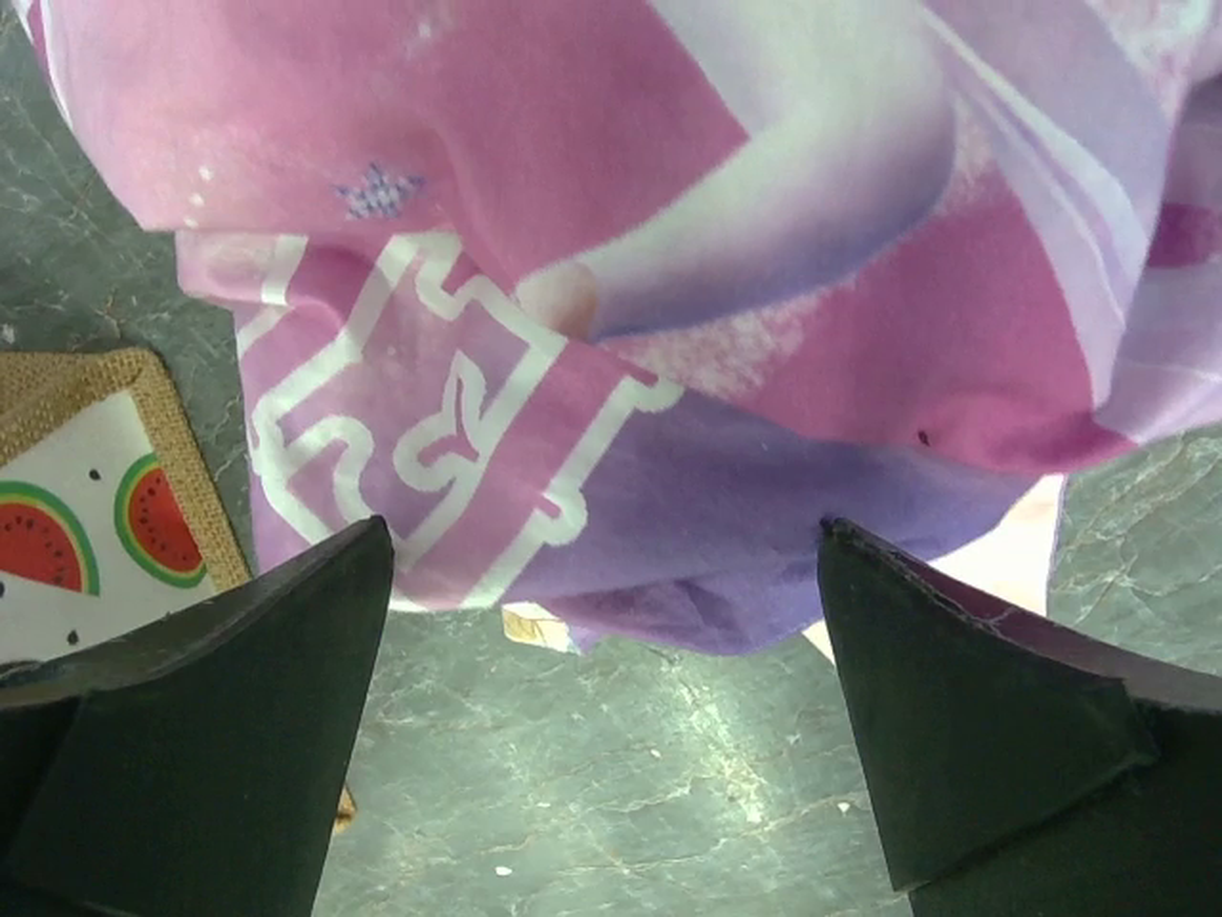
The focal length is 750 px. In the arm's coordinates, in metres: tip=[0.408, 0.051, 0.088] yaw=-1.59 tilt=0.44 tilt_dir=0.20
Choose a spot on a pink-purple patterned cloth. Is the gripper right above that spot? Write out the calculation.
Pink-purple patterned cloth: pixel (621, 291)
Spot straight below the gripper: (601, 544)
Error right in the image: about 0.005 m
Error up in the image: about 0.053 m
Image right, in the arm's axes = (cos(yaw), sin(yaw)) = (cos(-1.59), sin(-1.59)) = (-0.019, -1.000)
Image up, in the arm's axes = (-sin(yaw), cos(yaw)) = (1.000, -0.019)
Move = error right * image right + error up * image up = 0.005 * (-0.019, -1.000) + 0.053 * (1.000, -0.019) = (0.053, -0.006) m
New position = tip + move = (0.408, 0.051) + (0.053, -0.006) = (0.461, 0.045) m
Distance to move = sqrt(0.053^2 + (-0.006)^2) = 0.053 m
Lined up (within 0.02 m)? 0.053 >= 0.02, so no
